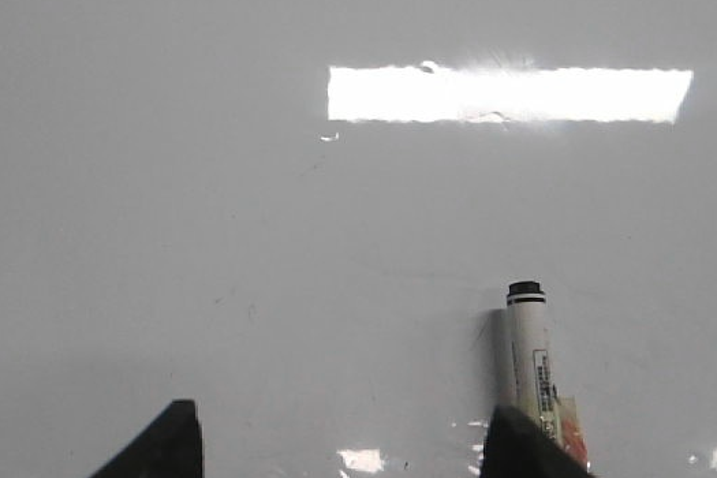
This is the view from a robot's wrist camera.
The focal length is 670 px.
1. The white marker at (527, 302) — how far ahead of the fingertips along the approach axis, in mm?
159mm.
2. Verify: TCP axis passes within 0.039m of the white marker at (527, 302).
No.
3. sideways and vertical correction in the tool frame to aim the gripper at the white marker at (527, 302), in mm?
Right: 78mm / down: 44mm.
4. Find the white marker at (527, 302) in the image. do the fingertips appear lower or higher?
Lower.
